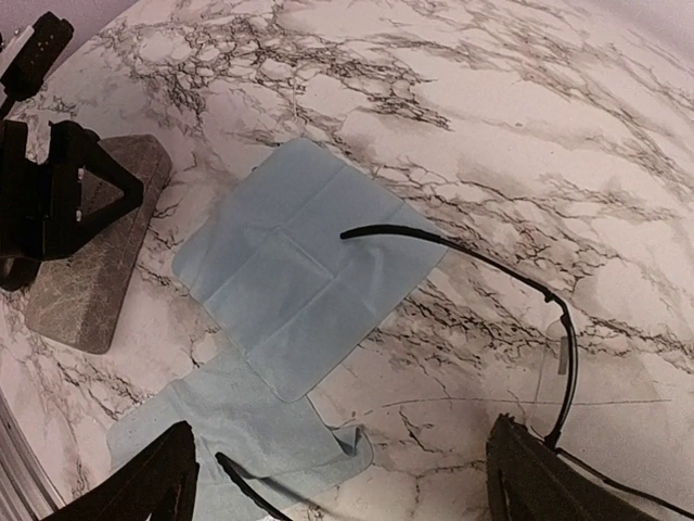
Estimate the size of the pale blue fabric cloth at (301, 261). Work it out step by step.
True span ≈ 13.2 cm
Edges: (228, 335), (377, 185)
Apparent span = sqrt((377 - 228)^2 + (335 - 185)^2) = 211 px
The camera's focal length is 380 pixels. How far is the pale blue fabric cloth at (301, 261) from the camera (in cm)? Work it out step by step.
Depth = focal length * true span / apparent span = 380 * 13.2 / 211 = 23.8 cm
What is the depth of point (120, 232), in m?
0.220
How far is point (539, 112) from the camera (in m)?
0.255
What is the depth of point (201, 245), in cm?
23.8
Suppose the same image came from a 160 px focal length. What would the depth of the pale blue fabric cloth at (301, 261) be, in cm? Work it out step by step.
Depth = focal length * true span / apparent span = 160 * 13.2 / 211 = 10.0 cm
